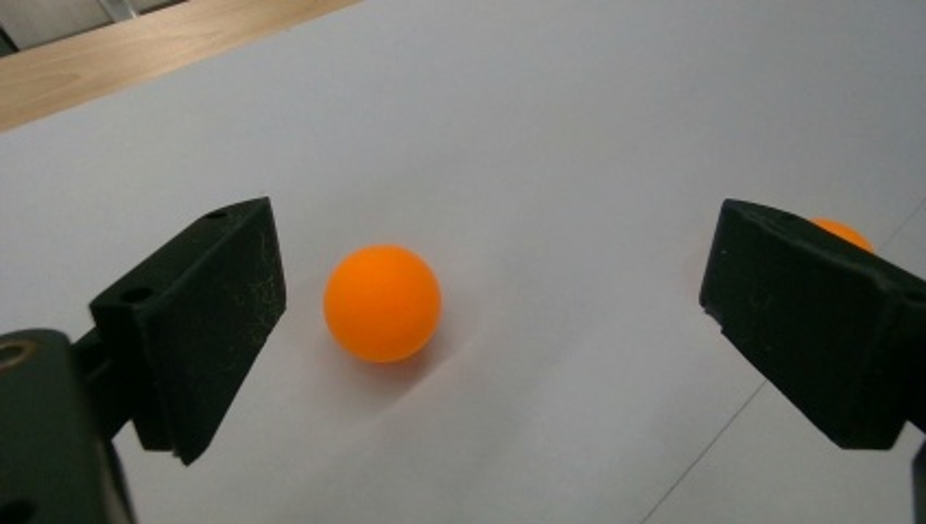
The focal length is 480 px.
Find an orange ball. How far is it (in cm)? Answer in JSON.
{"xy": [383, 289], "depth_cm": 14.9}
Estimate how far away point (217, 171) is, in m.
0.217
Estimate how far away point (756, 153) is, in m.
0.243
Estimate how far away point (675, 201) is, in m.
0.222
